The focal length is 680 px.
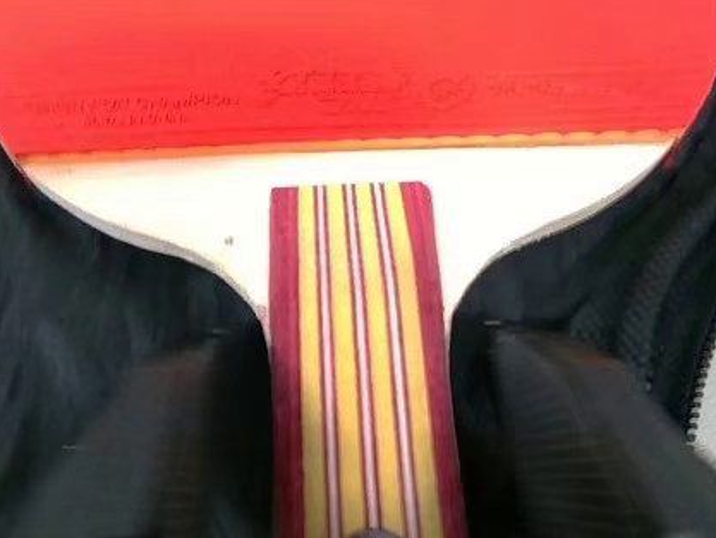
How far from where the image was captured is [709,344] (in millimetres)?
121

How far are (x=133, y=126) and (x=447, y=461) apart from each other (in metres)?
0.07

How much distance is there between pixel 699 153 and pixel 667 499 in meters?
0.09

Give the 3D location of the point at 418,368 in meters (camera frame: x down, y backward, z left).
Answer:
(0.013, -0.089, -0.008)

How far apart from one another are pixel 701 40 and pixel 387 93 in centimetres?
5.3

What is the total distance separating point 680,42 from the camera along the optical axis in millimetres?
117

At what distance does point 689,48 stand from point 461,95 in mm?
39

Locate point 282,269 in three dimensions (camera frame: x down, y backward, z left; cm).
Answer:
(0.0, -9.7, 1.1)

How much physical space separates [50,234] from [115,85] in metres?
0.03

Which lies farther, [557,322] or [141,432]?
[557,322]

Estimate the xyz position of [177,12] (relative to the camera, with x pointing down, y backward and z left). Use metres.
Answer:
(-0.043, -0.111, 0.030)

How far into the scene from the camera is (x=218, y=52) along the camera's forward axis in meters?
0.11

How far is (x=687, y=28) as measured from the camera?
0.12 m

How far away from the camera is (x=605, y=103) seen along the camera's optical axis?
113 mm

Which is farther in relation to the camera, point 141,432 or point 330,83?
point 330,83

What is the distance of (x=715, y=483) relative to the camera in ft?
0.21

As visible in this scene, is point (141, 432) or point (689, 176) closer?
point (141, 432)

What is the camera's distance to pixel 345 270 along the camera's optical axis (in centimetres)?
9.6

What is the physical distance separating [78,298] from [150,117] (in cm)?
3.4

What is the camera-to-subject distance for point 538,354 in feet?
0.27

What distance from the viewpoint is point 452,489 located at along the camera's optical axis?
8.1 centimetres
